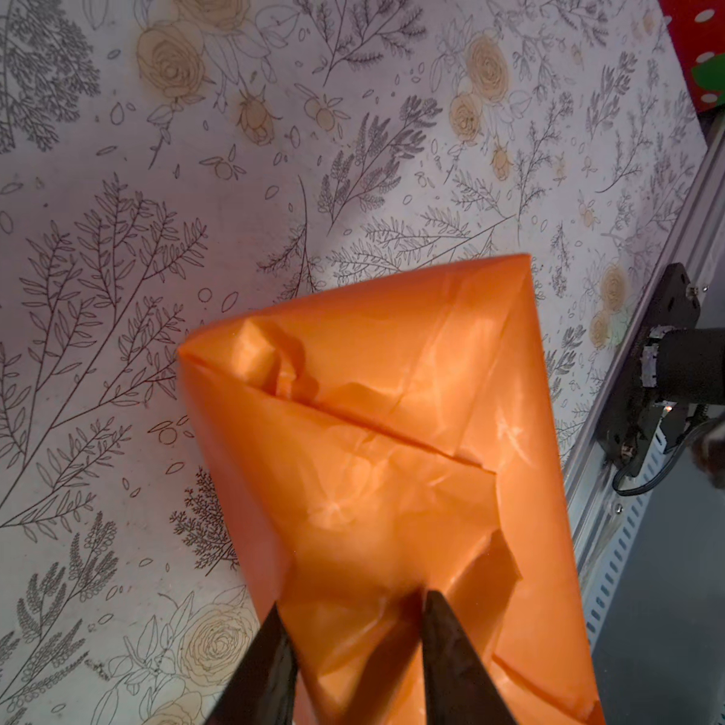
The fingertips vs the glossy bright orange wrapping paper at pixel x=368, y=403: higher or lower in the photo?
lower
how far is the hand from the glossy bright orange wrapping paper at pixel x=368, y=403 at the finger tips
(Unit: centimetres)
about 4.9 cm
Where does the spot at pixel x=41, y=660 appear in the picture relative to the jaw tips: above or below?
below
